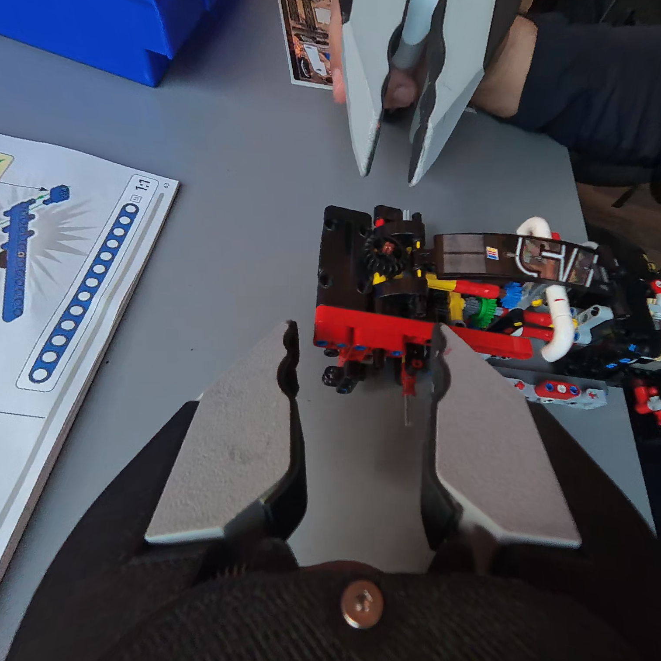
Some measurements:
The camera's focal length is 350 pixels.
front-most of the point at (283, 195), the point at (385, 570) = The point at (385, 570)
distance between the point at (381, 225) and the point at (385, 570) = 0.15 metres
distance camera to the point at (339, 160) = 0.26 metres
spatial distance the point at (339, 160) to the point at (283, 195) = 0.05 metres
